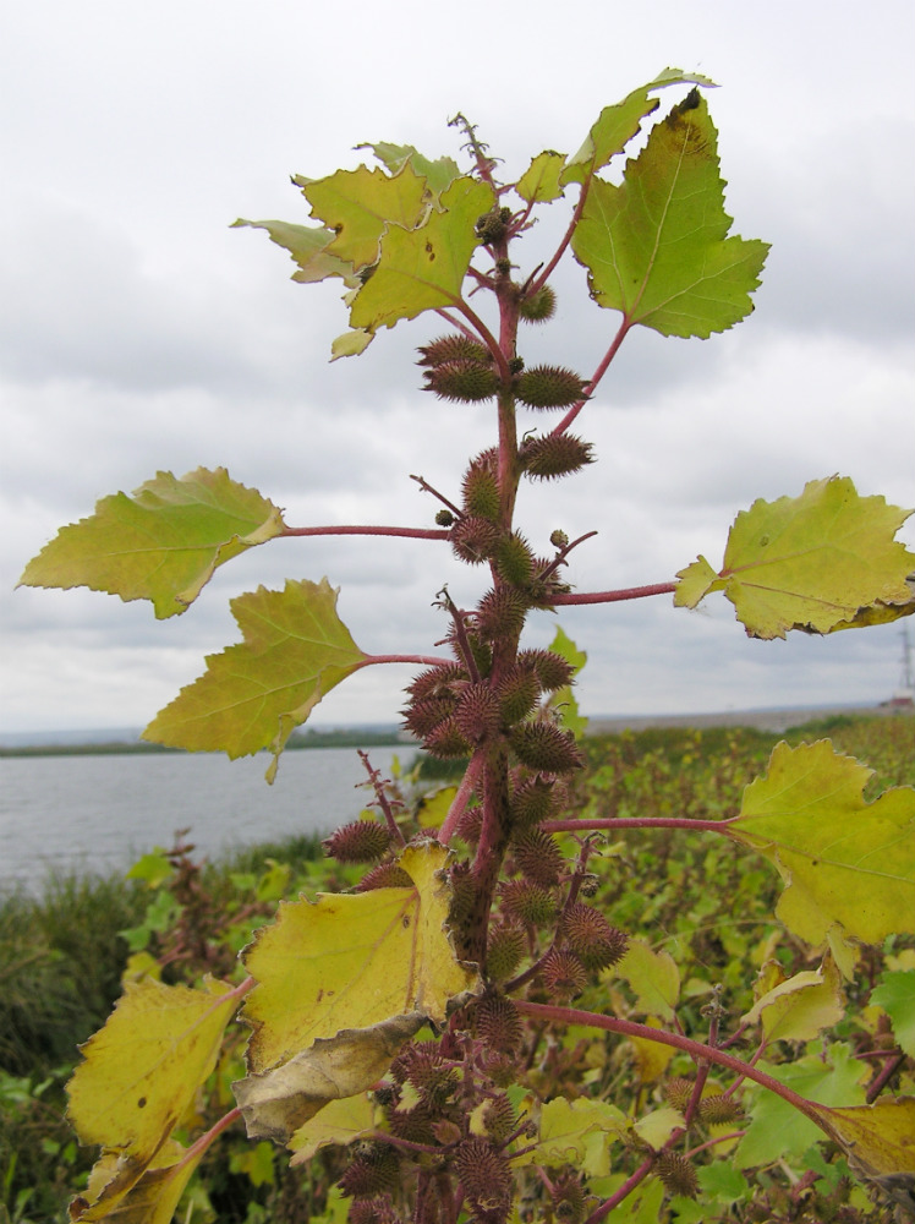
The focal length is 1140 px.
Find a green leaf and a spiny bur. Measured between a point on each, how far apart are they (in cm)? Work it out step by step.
Green leaf: at (159, 539), depth ≈ 33.9 cm
Spiny bur: at (546, 748), depth ≈ 34.8 cm
Difference across the image ≈ 13.2 cm
Depth difference = 34.8 - 33.9 = 0.9 cm
Distance = sqrt(difference across the image^2 + depth difference^2) = sqrt(13.2^2 + 0.9^2) = 13.2 cm
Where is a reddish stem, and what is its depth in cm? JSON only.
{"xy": [678, 1044], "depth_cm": 33.8}
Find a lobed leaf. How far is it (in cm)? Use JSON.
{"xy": [345, 992], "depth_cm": 28.2}
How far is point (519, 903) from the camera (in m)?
0.375
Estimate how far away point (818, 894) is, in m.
0.325
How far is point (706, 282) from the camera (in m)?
0.361
